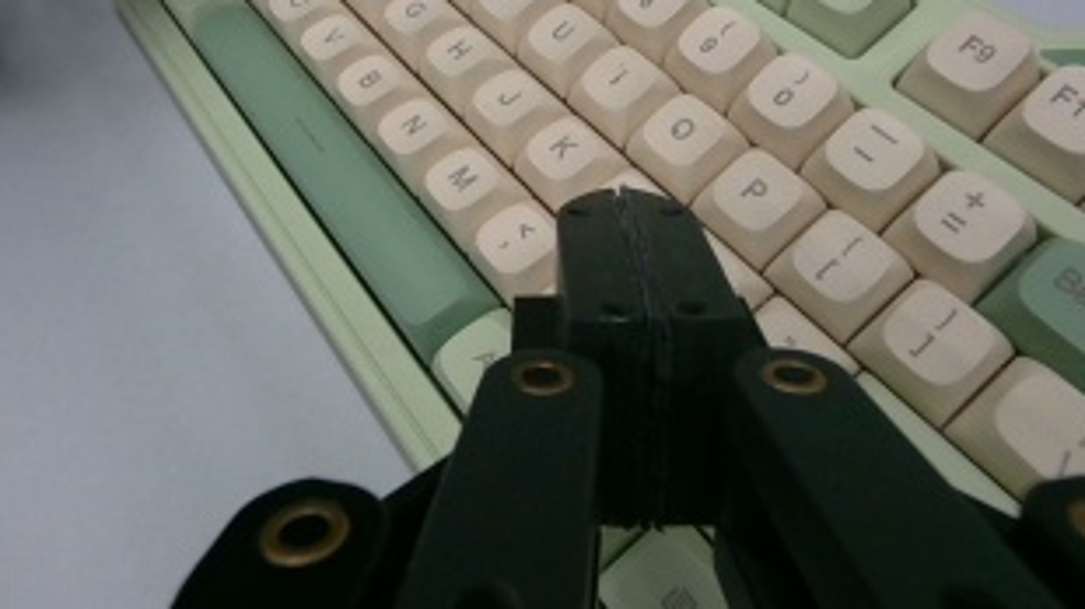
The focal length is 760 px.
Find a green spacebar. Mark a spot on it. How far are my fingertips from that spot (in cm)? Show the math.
Where the fingertips would meet: at (612, 246), depth: about 11.2 cm
Green spacebar: at (425, 285), depth: about 14.4 cm
Forward = object depth - fingertip depth = 14.4 - 11.2 = 3.2 cm
Right of the fingertips: about -3.3 cm
Down from the fingertips: about 0.9 cm
Distance = sqrt(forward^2 + right^2 + down^2) = sqrt(3.2^2 + (-3.3)^2 + 0.9^2) = 4.7 cm
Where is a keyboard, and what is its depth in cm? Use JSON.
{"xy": [495, 12], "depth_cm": 17.5}
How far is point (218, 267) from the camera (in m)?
0.189
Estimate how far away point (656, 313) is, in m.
0.074
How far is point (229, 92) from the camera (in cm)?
19.0
